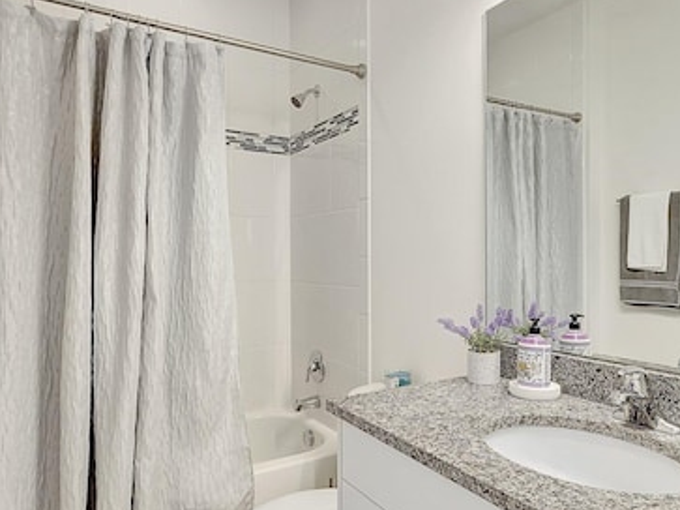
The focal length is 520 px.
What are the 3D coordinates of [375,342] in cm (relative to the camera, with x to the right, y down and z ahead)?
(14, 34, 203)

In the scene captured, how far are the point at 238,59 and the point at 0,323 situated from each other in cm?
161

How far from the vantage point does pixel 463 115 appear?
1.59m

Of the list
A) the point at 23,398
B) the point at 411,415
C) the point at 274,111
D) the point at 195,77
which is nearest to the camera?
the point at 411,415

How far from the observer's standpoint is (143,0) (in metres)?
2.34

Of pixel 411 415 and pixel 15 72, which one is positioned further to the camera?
pixel 15 72

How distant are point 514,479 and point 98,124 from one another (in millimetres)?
1620

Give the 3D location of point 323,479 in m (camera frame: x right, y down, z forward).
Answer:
(-0.06, 0.88, 2.03)

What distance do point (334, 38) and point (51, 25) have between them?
1.12 m

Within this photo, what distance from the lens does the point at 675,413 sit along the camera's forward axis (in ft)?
3.40

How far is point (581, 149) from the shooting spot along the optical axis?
1.27 metres

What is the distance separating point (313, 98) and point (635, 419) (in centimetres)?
195

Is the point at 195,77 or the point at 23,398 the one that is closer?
the point at 23,398

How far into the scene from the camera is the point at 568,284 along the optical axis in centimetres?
130

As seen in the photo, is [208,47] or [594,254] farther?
[208,47]

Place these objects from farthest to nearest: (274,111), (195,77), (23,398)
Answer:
(274,111) → (195,77) → (23,398)

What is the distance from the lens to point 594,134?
1241mm

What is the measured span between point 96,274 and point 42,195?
0.95 feet

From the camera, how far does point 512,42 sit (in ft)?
4.73

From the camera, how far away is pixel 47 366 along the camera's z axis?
1658 mm

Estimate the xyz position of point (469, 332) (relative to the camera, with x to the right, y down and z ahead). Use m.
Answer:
(0.37, 0.22, 1.45)

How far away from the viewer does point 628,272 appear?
1.18 metres

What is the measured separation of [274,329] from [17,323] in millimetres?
1272
